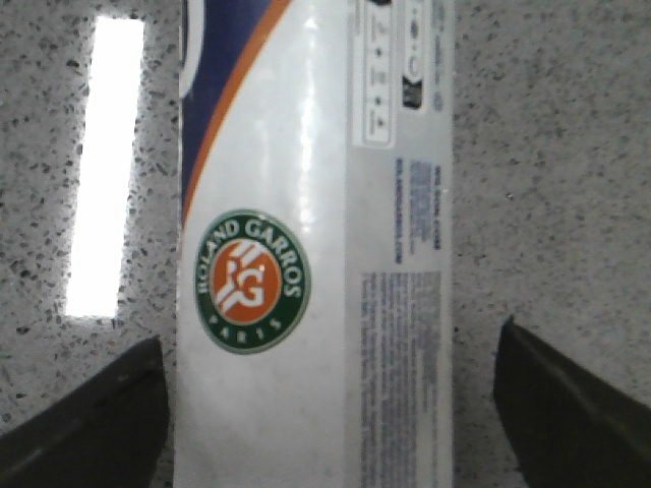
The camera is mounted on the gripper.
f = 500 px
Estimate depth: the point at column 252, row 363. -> ~89mm
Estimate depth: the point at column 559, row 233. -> ~204mm
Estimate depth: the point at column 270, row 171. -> ~89mm
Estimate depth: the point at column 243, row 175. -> ~90mm
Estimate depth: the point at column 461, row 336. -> ~193mm
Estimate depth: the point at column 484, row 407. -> ~194mm
